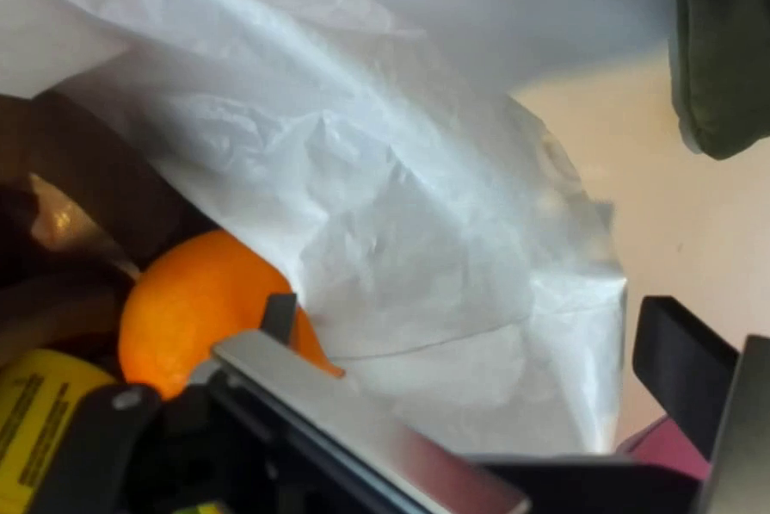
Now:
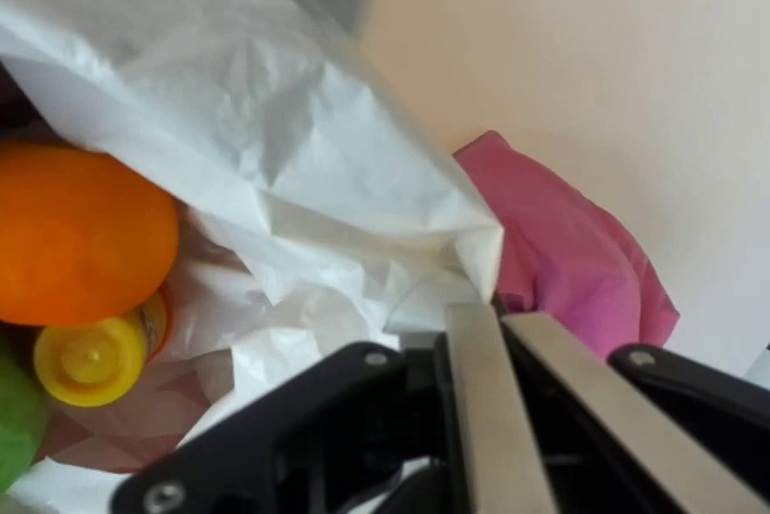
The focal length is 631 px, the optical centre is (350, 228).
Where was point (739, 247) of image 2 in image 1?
out of view
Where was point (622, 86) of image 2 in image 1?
out of view
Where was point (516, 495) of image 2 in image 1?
on the gripper
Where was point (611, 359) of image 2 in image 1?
on the gripper
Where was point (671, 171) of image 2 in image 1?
out of view
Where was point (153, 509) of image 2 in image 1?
on the gripper
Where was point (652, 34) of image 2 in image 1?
out of view
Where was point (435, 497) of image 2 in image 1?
on the gripper
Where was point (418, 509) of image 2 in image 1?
on the gripper
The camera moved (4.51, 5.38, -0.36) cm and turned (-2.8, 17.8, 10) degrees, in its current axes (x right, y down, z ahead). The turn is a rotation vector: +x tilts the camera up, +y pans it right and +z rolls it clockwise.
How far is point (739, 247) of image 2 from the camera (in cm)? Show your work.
Match in image 1: out of view, so can't triangulate
Depth by eye ≈ 48.3 cm
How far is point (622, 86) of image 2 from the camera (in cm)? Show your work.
Match in image 1: out of view, so can't triangulate
Depth by eye ≈ 36.1 cm
